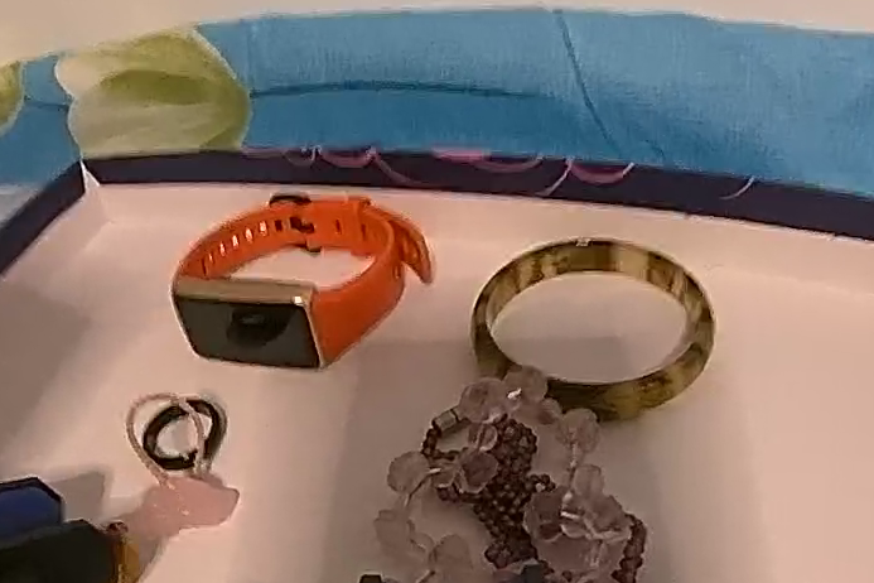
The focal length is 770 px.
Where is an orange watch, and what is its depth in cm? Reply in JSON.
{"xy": [255, 323], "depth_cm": 19.5}
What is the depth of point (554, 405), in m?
0.169
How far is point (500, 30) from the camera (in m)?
0.262
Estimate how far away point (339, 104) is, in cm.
29.6
